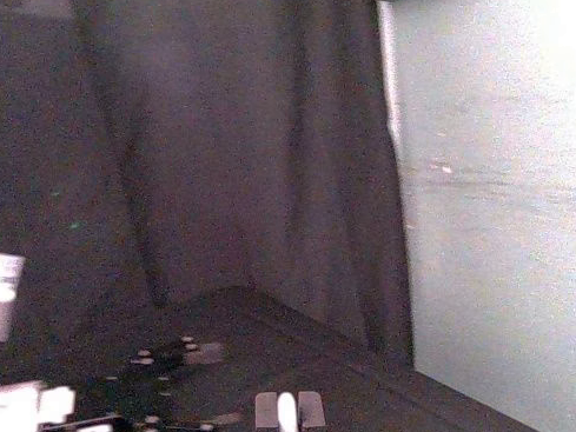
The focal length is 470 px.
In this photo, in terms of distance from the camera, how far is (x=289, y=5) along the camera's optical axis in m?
0.801

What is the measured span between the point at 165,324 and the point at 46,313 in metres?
0.200

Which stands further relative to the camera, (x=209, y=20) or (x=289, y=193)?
(x=289, y=193)

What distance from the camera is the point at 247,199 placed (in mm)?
865

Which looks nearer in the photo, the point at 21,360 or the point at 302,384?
the point at 302,384

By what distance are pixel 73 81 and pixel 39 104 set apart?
0.202ft

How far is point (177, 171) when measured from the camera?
2.656 feet

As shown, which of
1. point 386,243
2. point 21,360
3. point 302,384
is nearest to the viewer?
point 302,384

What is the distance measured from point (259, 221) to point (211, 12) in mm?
373

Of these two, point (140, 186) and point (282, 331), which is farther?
point (140, 186)

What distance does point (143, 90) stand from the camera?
2.479ft

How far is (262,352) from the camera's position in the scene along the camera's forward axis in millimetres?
640

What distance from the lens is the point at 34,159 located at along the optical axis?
2.273 feet

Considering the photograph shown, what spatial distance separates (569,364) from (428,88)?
0.486 meters

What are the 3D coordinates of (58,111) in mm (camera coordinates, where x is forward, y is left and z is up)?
(695, 354, 162)

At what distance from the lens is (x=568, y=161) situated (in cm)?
65.4

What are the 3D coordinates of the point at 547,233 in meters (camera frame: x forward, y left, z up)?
(0.700, -0.377, -0.026)

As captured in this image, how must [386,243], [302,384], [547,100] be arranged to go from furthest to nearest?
[386,243] → [547,100] → [302,384]

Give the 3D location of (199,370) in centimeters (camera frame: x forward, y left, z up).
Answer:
(61.1, 11.9, -20.8)

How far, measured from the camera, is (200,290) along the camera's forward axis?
34.55 inches

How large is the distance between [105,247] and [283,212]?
328 mm

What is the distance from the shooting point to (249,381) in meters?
0.573

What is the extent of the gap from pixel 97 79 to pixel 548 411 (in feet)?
2.944
